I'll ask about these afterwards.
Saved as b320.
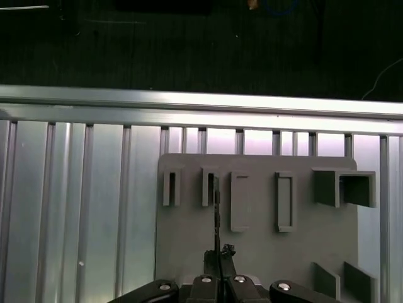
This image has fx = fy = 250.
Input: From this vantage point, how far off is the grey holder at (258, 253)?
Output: 9.9 in from the camera.
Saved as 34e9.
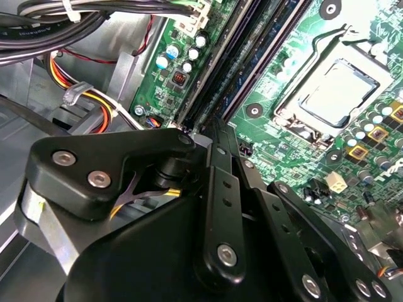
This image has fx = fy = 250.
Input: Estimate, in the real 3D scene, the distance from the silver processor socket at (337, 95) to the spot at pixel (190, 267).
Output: That's roughly 5.9 in.
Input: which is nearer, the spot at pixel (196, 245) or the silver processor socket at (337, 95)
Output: The spot at pixel (196, 245), it seems.
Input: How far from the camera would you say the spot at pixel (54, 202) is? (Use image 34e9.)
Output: 2.8 in, roughly.
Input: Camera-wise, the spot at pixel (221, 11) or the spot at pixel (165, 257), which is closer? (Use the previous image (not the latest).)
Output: The spot at pixel (165, 257) sits closer.
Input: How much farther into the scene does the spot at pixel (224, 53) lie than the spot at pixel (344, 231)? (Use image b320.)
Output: It's 31.7 in farther away.
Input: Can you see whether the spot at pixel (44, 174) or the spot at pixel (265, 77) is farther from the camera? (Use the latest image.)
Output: The spot at pixel (265, 77) sits farther back.
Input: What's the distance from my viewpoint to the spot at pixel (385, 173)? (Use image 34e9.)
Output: Depth: 7.8 in.
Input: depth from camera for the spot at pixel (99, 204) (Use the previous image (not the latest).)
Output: It's roughly 10.1 in from the lens.
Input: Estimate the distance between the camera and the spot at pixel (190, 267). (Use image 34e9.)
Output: 2.5 in from the camera.
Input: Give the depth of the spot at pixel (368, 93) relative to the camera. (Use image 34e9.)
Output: I'd estimate 6.3 in.
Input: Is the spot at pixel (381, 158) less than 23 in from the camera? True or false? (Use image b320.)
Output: True
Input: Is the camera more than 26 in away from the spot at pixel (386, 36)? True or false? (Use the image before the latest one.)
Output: True
